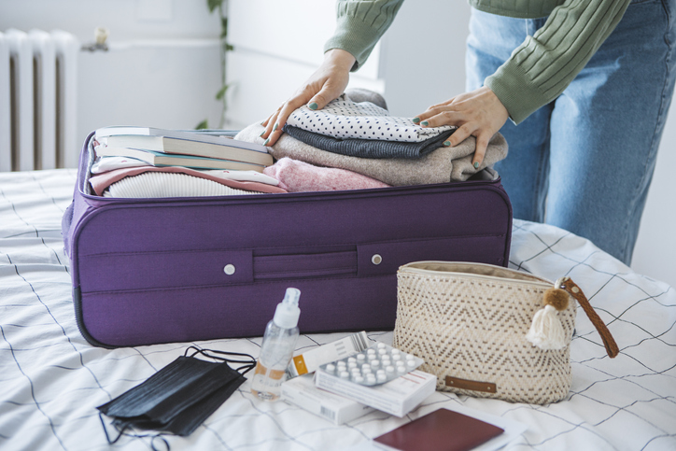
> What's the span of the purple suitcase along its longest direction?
Approximately 0.59 m
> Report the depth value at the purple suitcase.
Approximately 1.26 m
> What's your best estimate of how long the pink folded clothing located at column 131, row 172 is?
Approximately 0.25 m
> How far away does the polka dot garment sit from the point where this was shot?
Approximately 1.33 m
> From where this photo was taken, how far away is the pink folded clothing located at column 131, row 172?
Approximately 1.23 m
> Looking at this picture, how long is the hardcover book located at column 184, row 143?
Approximately 0.25 m
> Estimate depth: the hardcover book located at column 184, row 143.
Approximately 1.32 m
